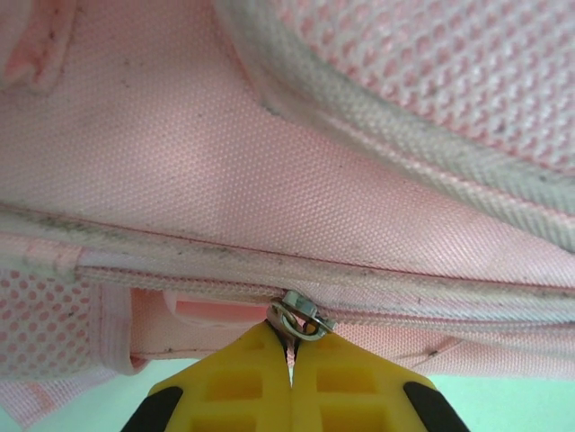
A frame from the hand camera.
Can you estimate how wide the zipper slider @ (292, 310) actually is? I need it in centimetres.
1.3 cm
Estimate how far from the lens the zipper slider @ (292, 310) is. I need it in centimetres.
7.7 cm
Could you estimate how far the bag @ (182, 184) is from the camera? I need it in centimetres.
6.3 cm
